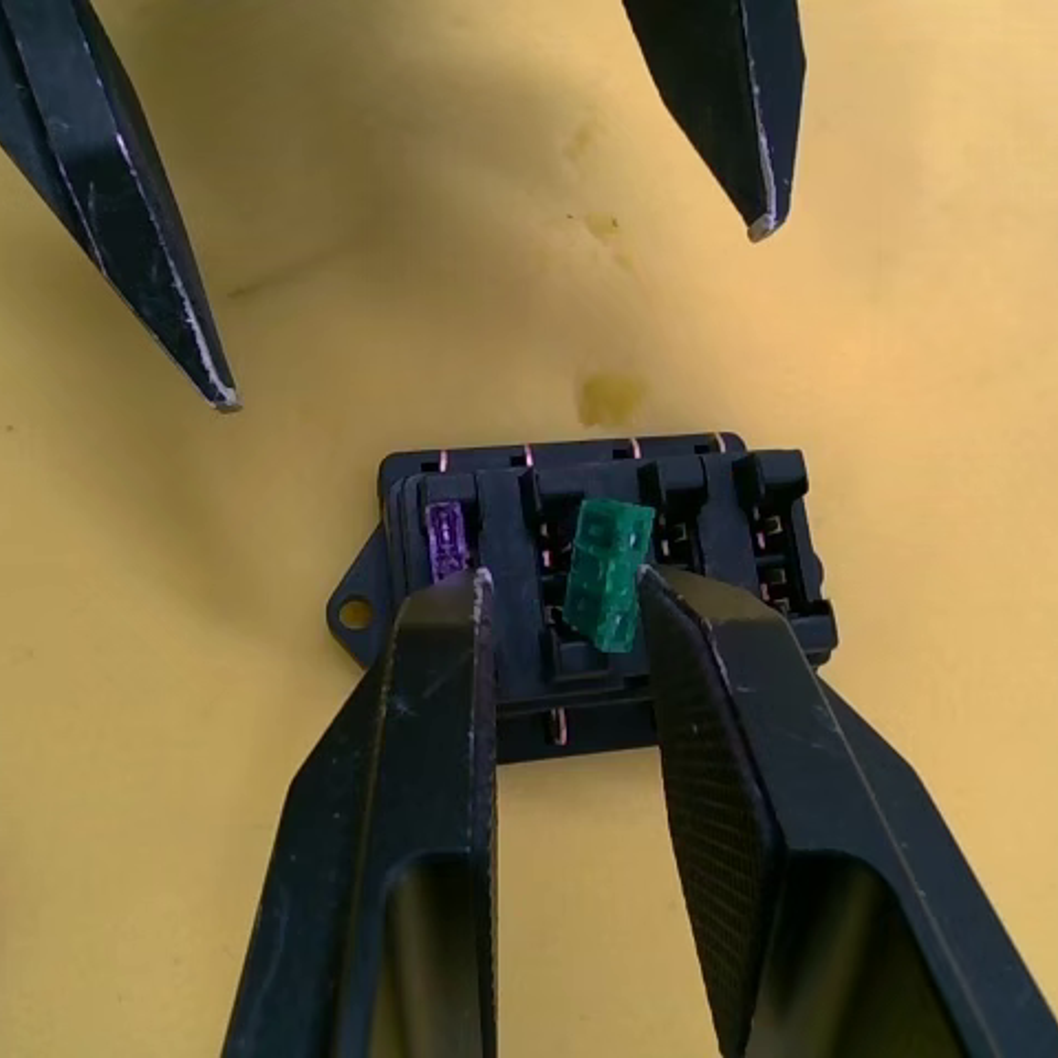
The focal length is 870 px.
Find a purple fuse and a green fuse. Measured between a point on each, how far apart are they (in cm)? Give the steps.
Purple fuse: at (444, 534), depth ~ 12.5 cm
Green fuse: at (611, 530), depth ~ 11.8 cm
Difference across the image ~ 2.3 cm
Depth difference = 12.5 - 11.8 = 0.7 cm
Total distance = sqrt(difference across the image**2 + depth difference**2) = sqrt(2.3**2 + 0.7**2) = 2.4 cm
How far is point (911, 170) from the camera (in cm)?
18.2
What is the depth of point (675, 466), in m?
0.131
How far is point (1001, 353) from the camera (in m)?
0.176
